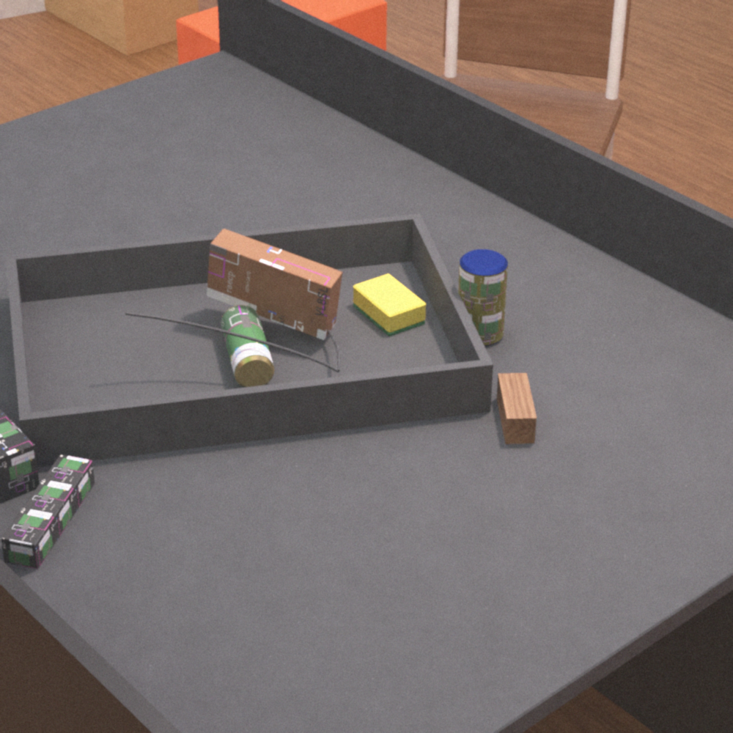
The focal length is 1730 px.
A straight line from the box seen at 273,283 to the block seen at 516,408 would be 0.4 meters long.
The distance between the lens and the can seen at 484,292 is 2.3 meters.
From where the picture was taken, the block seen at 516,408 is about 2.2 meters away.
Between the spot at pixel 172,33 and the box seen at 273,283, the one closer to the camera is the box seen at 273,283.
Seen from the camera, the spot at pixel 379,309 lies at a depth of 2.4 meters.
